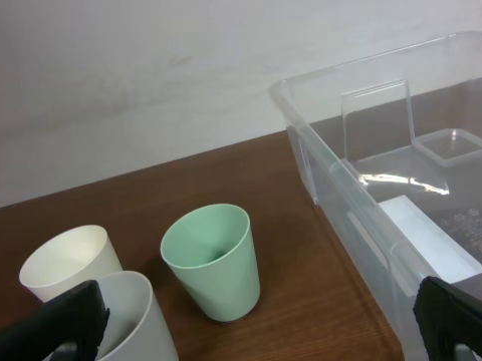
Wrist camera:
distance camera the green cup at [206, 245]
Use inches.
12.4 inches.
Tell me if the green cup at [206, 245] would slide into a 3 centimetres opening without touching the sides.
No.
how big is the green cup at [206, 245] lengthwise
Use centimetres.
10.1 centimetres.
